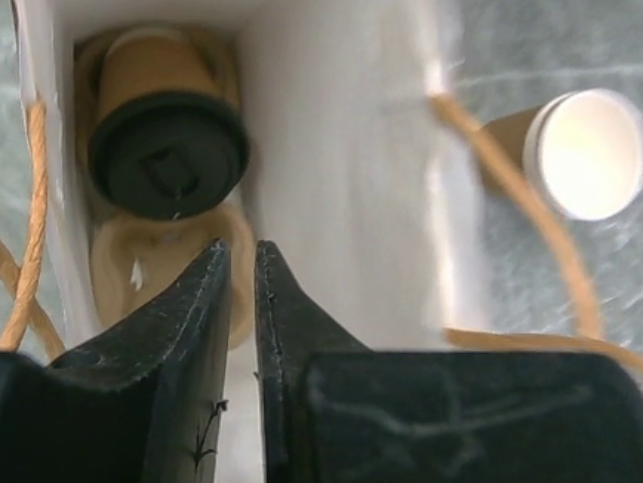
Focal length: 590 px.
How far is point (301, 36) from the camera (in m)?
0.290
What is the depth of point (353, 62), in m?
0.244
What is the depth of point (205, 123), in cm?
30.5
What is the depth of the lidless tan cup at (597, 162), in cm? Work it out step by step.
Actual size: about 9.1 cm
Endpoints: (547, 104), (632, 202)
Size in pixels = sqrt((632 - 547)^2 + (202 - 104)^2) = 130 px
Distance = focal length * actual size / size in pixels = 590 * 9.1 / 130 = 41.3 cm
